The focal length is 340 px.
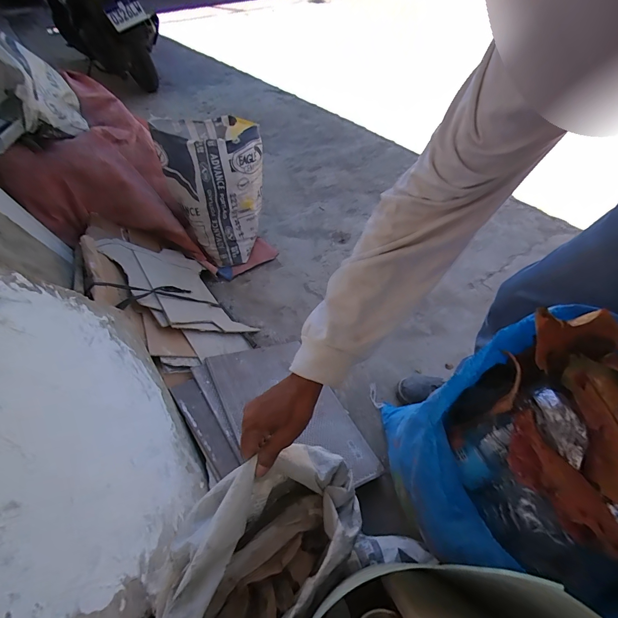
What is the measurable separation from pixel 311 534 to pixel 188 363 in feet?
1.771

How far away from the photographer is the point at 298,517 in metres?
0.510

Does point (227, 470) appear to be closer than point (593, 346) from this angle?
No

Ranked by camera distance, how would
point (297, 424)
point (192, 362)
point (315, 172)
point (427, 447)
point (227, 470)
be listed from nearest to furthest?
point (427, 447), point (297, 424), point (227, 470), point (192, 362), point (315, 172)

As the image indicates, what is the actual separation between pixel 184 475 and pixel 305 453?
33.1 centimetres

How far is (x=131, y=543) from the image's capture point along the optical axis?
1.501ft

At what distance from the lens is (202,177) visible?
1.158m

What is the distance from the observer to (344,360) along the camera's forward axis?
376mm

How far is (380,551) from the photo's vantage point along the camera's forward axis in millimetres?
494

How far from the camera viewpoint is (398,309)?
0.382m

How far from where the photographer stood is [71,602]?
0.348 meters

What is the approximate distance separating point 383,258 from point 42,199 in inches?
45.66

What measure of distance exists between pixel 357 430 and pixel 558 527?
0.597 metres

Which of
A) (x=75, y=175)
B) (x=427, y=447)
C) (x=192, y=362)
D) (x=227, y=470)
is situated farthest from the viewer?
(x=75, y=175)

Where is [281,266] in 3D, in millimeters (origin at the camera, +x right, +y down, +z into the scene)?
(-107, -170, 1345)

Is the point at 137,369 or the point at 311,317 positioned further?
the point at 137,369

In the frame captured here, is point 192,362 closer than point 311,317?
No

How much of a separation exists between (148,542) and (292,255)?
106.6 centimetres

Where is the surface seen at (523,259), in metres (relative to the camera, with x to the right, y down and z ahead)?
(0.841, -0.193, 1.333)

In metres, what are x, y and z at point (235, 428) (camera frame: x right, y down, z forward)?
(-0.167, 0.273, 0.776)

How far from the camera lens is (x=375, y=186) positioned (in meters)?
1.742

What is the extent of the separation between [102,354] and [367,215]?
1220mm

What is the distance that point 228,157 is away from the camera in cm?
112.5
